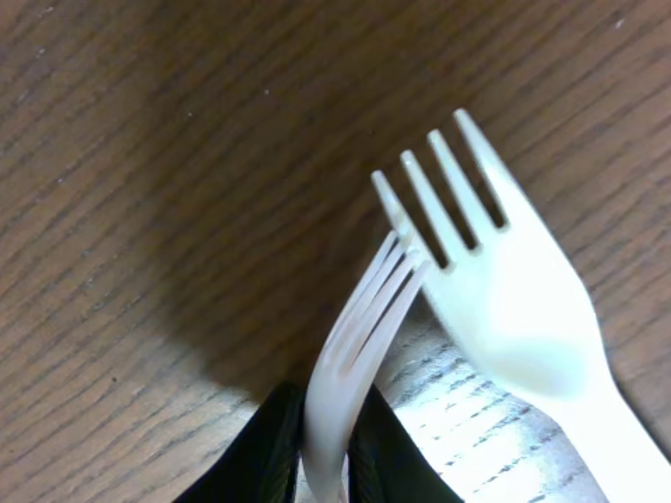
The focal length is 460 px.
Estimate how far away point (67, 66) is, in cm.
8.2
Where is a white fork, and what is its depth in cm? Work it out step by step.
Position in the image: (509, 299)
Edge pixels: (482, 368), (587, 297)
Size in the image = √((587 − 482)² + (368 − 297)²) = 127 px
Physical size ≈ 2.4 cm
Depth = focal length × physical size ÷ size in the image = 460 × 2.4 ÷ 127 = 8.7 cm
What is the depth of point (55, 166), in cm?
8.7
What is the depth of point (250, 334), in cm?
9.3
